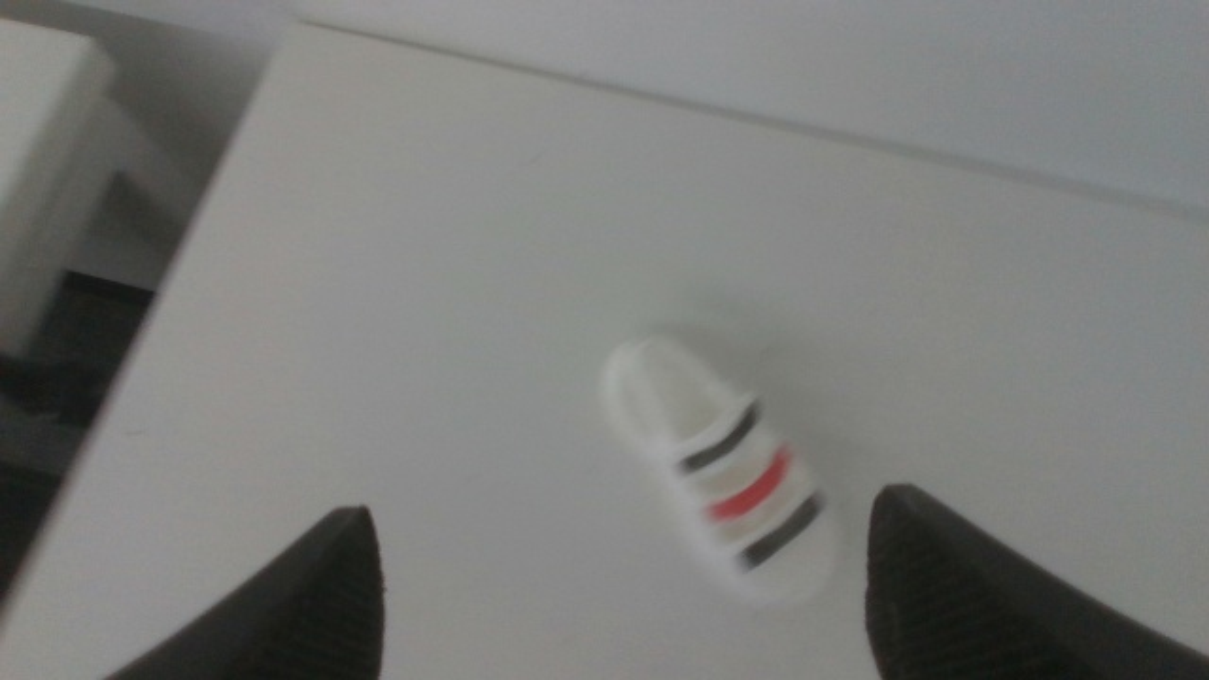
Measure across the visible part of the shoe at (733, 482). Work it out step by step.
Physical size: about 13.2 cm
Endpoints: (633, 343), (813, 594)
Apparent size = sqrt((813 - 633)^2 + (594 - 343)^2) = 309 px
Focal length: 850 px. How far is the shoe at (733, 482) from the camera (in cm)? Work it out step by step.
Distance from the camera = focal length * physical size / apparent size = 850 * 13.2 / 309 = 36.3 cm
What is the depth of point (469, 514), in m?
0.37
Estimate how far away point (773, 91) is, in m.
0.42
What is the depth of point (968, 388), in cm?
38.9
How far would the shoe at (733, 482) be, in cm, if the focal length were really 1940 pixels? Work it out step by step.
Distance from the camera = focal length * physical size / apparent size = 1940 * 13.2 / 309 = 82.9 cm
